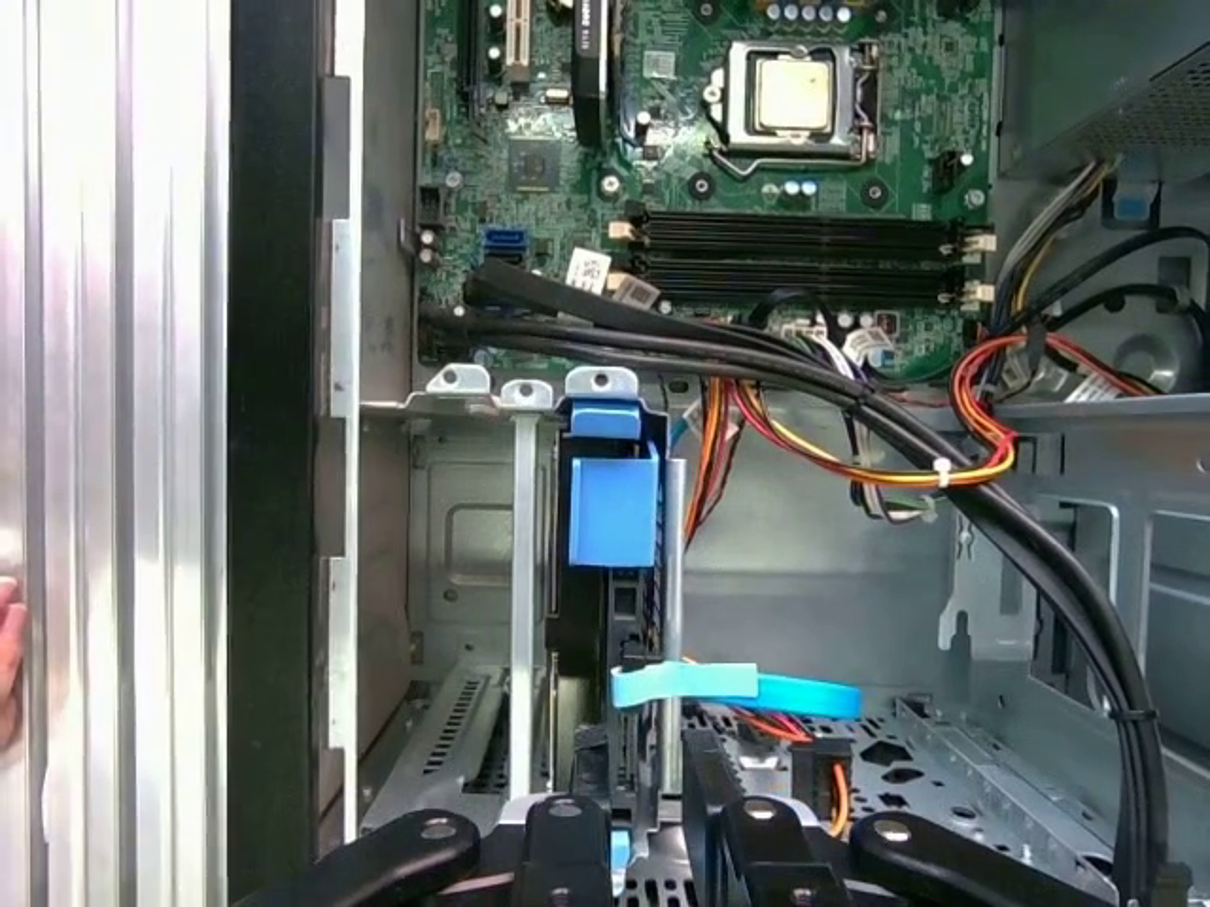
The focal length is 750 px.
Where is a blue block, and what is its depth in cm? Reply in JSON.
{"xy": [615, 492], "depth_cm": 18.0}
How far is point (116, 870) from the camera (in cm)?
33.7
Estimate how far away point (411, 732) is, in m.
0.292
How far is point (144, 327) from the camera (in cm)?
33.1
